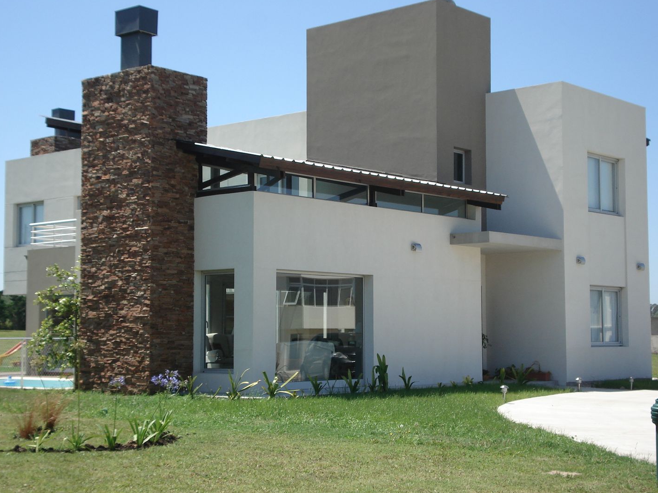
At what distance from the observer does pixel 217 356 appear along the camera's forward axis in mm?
16571

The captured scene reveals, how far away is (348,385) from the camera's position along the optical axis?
17.1 m

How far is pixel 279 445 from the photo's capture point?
10.2 metres

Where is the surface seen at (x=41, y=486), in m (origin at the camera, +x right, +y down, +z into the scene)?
(-2.79, 2.33, 7.96)

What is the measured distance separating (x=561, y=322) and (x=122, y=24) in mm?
12968

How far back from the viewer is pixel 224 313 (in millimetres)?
16475

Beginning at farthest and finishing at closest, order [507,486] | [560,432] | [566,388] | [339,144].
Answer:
1. [339,144]
2. [566,388]
3. [560,432]
4. [507,486]

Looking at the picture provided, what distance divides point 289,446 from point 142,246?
7.43 metres

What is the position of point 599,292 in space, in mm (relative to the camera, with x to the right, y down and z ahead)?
(7451, 1258, 22594)

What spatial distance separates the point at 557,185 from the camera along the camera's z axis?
21.3 m

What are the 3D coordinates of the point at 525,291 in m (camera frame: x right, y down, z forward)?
(5.23, 1.19, 21.80)

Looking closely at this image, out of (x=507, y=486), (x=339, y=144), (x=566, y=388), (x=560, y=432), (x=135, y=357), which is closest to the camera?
(x=507, y=486)

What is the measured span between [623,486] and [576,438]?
3114 millimetres

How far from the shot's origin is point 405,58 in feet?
74.2

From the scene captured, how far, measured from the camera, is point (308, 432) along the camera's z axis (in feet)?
36.8

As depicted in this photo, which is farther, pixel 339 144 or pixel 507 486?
pixel 339 144

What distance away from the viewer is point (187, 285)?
16.7 metres

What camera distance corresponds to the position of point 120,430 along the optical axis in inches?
420

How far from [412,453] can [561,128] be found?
13805mm

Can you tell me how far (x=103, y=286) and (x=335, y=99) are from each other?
10122mm

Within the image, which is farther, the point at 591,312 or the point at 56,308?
the point at 591,312

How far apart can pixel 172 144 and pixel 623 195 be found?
13.3m

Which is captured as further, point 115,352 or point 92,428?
point 115,352
